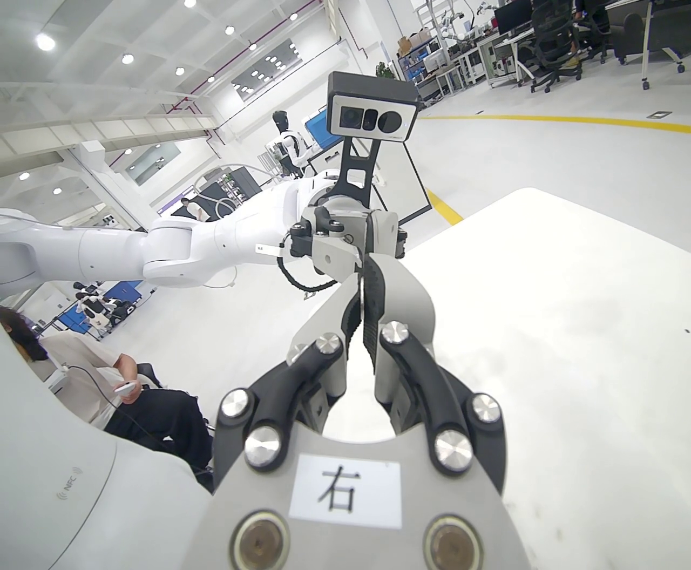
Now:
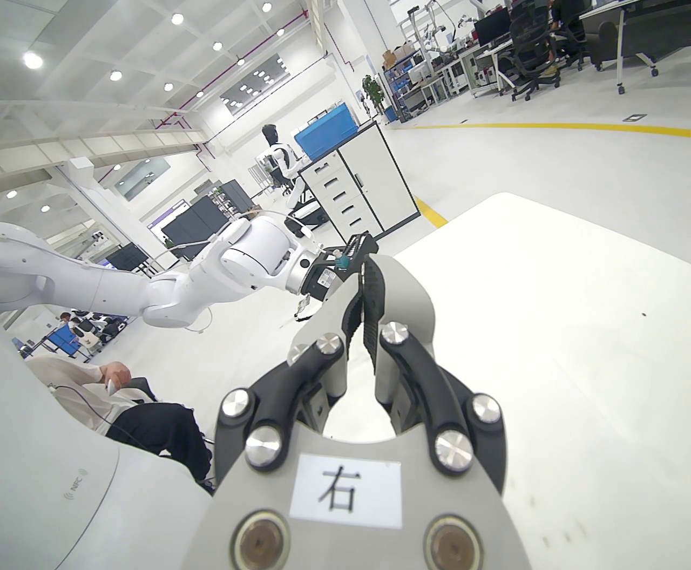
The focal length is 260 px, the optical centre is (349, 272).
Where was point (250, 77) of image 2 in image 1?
[262, 63]
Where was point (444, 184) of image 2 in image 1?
[457, 177]
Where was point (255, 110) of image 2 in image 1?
[265, 96]
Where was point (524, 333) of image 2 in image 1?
[550, 344]
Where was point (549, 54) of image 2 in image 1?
[571, 45]
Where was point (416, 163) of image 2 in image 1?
[429, 154]
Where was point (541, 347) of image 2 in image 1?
[569, 361]
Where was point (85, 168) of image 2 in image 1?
[96, 151]
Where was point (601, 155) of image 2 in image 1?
[623, 152]
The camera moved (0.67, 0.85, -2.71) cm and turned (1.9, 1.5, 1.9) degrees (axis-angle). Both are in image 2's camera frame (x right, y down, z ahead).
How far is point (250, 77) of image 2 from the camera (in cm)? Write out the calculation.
Same point in image 1: (262, 63)
Lens distortion: too large to triangulate
Estimated depth ≈ 574.2 cm
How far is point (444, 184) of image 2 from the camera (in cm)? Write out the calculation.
Same point in image 1: (457, 177)
Lens distortion: small
With the camera's turn undone = (457, 177) rotated by (-1.9, -1.5, -1.9) degrees = (445, 184)
Shift in x = 445 - 444 = 1 px, too small to triangulate
Estimated depth ≈ 273.8 cm
